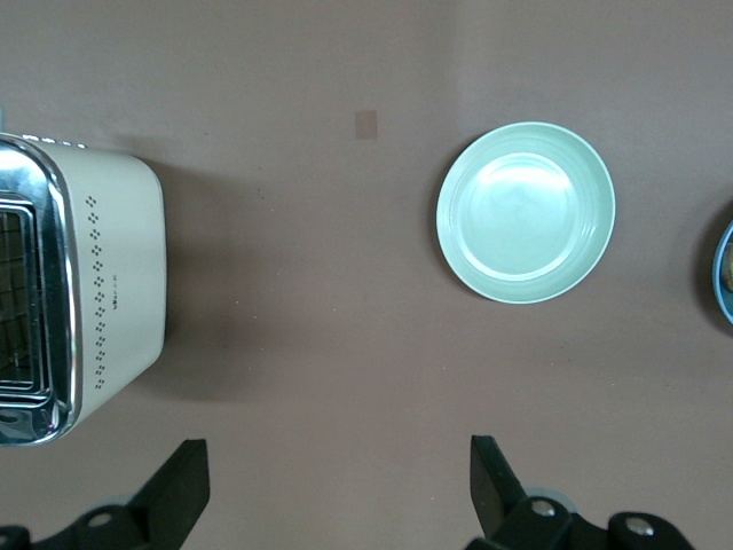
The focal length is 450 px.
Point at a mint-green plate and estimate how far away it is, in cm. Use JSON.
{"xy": [528, 203], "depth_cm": 50.1}
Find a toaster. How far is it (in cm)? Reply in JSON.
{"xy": [83, 224], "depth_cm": 34.4}
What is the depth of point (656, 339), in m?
0.54
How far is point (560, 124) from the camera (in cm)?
49.0
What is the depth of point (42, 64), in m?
0.47
